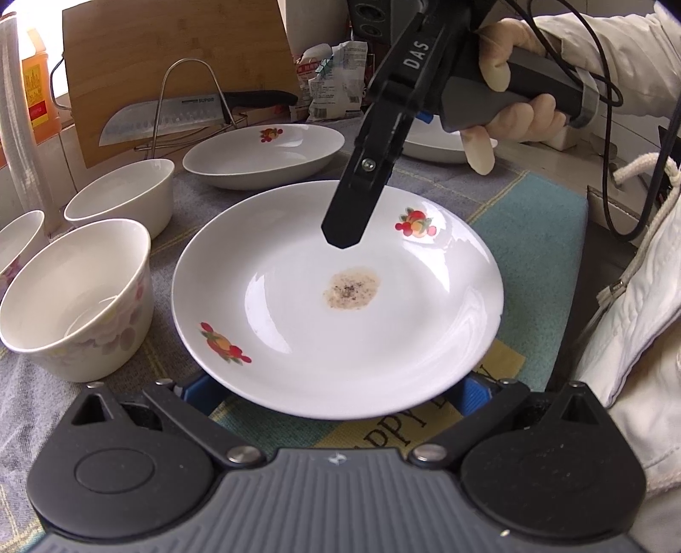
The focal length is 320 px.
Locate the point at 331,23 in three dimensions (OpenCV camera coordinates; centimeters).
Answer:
(-1.0, -55.2, 49.2)

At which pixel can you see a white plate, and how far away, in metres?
[336, 298], 0.174 metres

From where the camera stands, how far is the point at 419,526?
0.039 m

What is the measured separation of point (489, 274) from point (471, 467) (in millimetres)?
121

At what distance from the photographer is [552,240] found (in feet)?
0.777

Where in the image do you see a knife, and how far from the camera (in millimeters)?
(170,117), 316 millimeters

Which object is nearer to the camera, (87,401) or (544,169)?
(87,401)

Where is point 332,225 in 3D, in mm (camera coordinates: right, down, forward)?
(-2, -25, 129)

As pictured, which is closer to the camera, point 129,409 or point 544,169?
point 129,409

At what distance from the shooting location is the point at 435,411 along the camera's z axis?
129 millimetres

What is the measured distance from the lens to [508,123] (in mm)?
145

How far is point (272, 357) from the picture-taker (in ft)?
0.472

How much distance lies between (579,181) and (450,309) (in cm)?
43.3

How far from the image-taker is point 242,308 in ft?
0.545

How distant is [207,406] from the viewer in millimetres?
106

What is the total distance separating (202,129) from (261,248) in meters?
0.286

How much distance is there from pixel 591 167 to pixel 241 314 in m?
0.692

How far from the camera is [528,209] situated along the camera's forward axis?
27.8 cm

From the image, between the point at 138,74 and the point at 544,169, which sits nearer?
the point at 138,74
